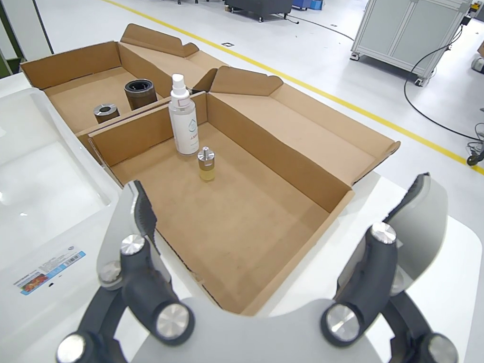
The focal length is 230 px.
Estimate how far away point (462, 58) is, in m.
3.825
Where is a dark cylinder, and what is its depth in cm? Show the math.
Position in the image: (139, 90)
Endpoints: (127, 97), (154, 88)
Span in the image = √((154 - 127)² + (97 - 88)²) = 28 px
Physical span ≈ 5.1 cm
Distance from the camera = focal length · physical span / span in the image = 230 · 5.1 / 28 = 41.9 cm
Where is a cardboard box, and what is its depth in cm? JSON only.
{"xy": [289, 158], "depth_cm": 37.6}
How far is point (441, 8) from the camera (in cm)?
205.0
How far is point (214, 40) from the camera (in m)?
2.536
